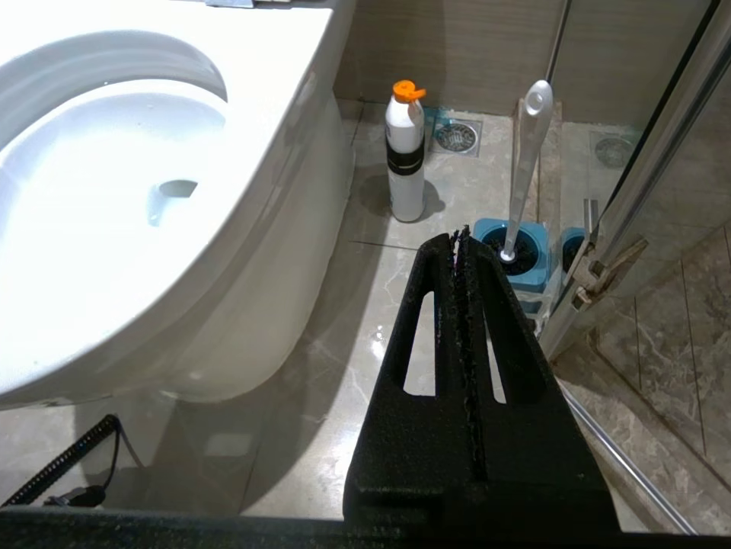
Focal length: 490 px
(1) the brush at pixel x=529, y=152 vs the orange cap at pixel x=406, y=91, which is further away
Solution: orange cap
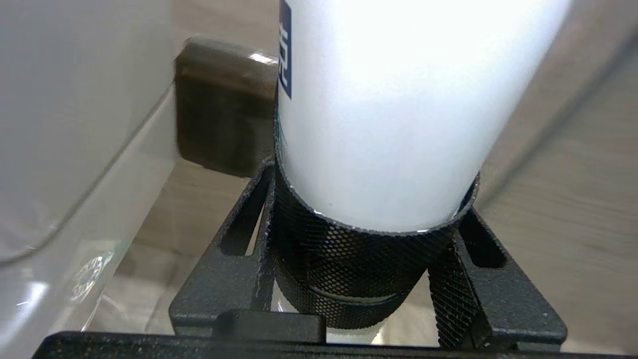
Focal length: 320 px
(2) the spot at x=556, y=83 vs the spot at x=534, y=202, which is further away
Solution: spot at x=534, y=202
